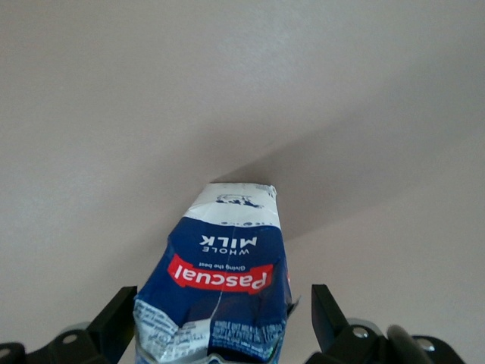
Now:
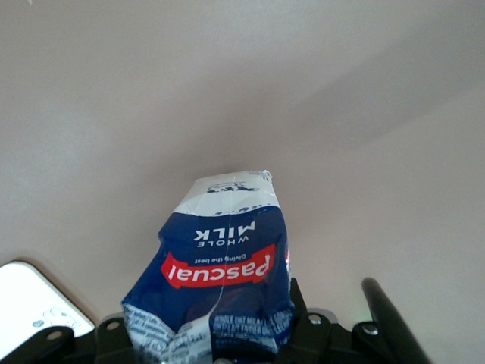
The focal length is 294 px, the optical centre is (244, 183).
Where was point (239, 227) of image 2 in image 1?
moved
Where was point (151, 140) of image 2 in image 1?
[88, 196]
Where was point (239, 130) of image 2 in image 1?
[202, 181]
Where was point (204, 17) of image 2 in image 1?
[148, 37]
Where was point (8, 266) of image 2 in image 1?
out of view
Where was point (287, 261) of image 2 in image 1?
moved
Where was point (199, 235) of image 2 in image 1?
moved
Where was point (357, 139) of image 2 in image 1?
[361, 190]
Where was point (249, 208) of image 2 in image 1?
moved
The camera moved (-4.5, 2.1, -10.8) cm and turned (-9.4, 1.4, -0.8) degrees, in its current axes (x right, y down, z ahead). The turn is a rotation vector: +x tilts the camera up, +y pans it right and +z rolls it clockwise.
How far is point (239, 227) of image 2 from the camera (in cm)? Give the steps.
Same point in image 1: it moved, so can't triangulate
Estimated depth ≈ 16.8 cm
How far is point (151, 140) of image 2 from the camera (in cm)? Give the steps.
Same point in image 1: (88, 196)
Lens distortion: small
With the camera's turn undone = (88, 196) rotated by (9.4, -1.4, 0.8) degrees = (78, 145)
Disparity in x = 78 - 151 = -73 px
Pixels from centre = 78 - 244 = -166 px
Depth = (focal length * move right - pixels from centre * move ahead) / disparity = (294 * (-4.5) - (-166) * (-10.8)) / (-73) = (-1323 - 1792.8) / (-73) = -3115.8 / (-73) = 42.7 cm
